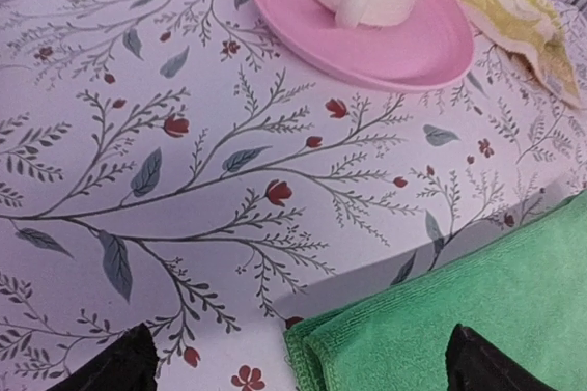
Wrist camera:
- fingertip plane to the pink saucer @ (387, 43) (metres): 0.227
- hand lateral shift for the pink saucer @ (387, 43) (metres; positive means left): -0.070
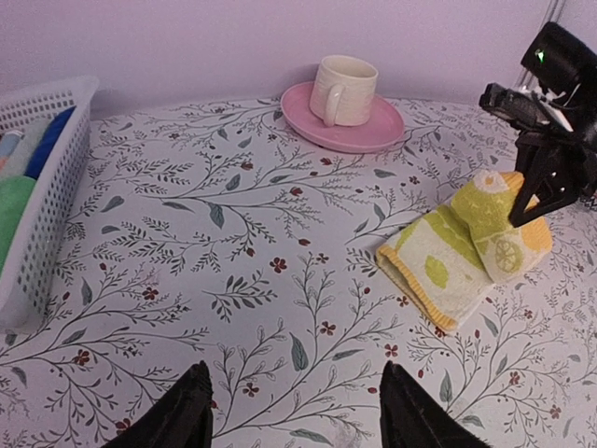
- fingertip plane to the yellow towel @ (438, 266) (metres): 0.208
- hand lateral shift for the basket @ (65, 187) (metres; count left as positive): 0.253
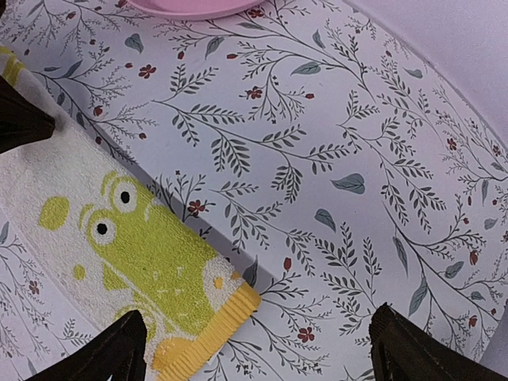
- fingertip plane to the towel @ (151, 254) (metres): 0.090
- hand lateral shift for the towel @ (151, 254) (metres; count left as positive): 0.080
